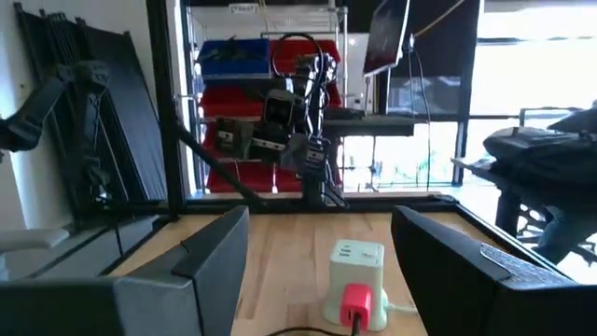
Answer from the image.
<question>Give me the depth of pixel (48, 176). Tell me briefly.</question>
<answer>From where the picture was taken, pixel (48, 176) is about 2.35 m away.</answer>
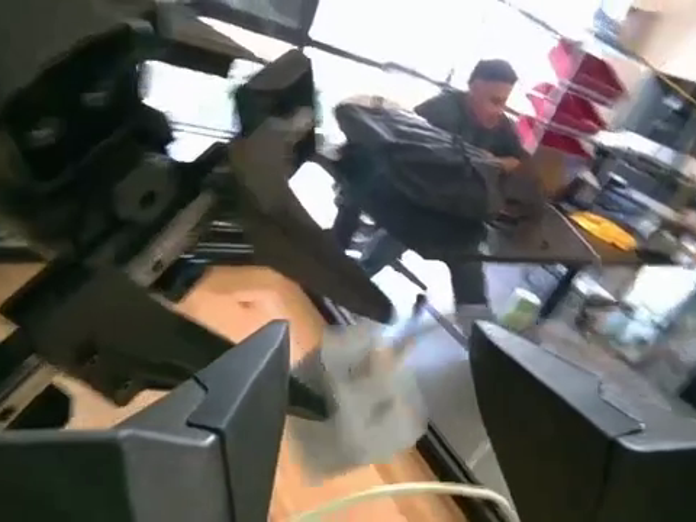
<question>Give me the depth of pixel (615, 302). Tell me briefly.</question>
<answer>From where the picture was taken, pixel (615, 302) is about 3.10 m away.</answer>
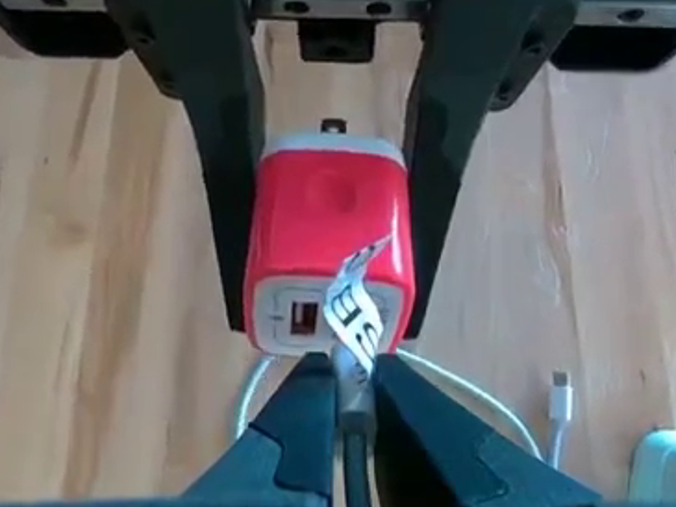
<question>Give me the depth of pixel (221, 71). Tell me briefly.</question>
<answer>From where the picture was taken, pixel (221, 71) is about 0.13 m away.</answer>
